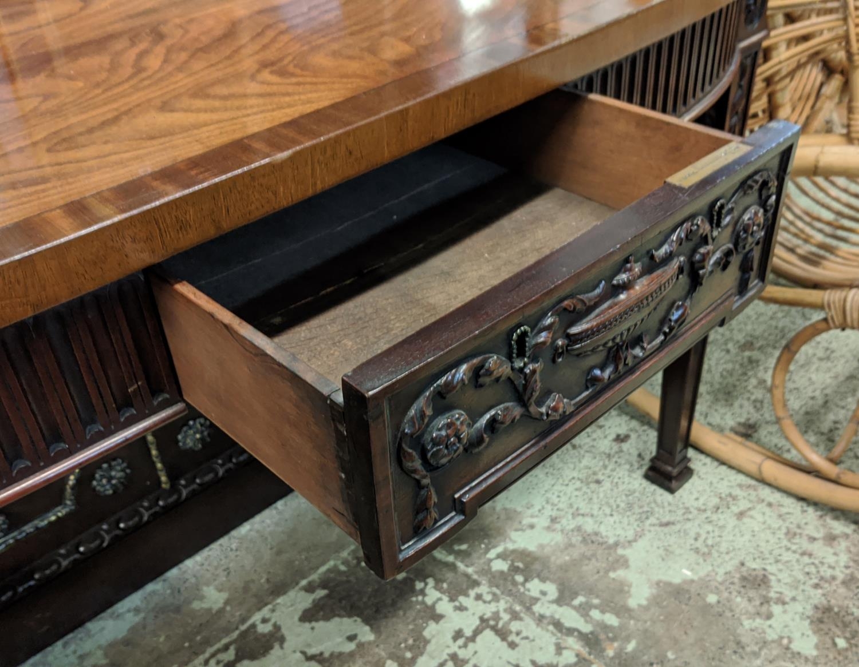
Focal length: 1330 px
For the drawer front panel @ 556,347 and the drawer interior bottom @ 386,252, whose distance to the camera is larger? The drawer interior bottom
